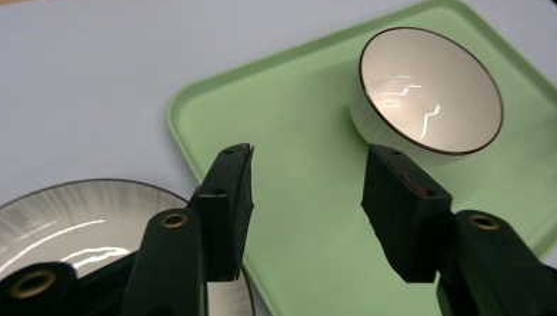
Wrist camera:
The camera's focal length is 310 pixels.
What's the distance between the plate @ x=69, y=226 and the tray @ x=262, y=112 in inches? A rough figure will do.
The distance separating the plate @ x=69, y=226 and the tray @ x=262, y=112 is roughly 6 inches.
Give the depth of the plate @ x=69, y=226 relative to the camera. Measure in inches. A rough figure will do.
The distance between the lens and the plate @ x=69, y=226 is 8 inches.
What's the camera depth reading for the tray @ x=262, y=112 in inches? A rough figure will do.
The tray @ x=262, y=112 has a depth from the camera of 11 inches.
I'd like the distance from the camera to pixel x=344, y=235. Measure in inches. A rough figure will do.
Pixel x=344, y=235 sits 9 inches from the camera.
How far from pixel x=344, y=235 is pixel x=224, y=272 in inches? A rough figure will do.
In the real scene, pixel x=224, y=272 and pixel x=344, y=235 are separated by 7 inches, point to point.
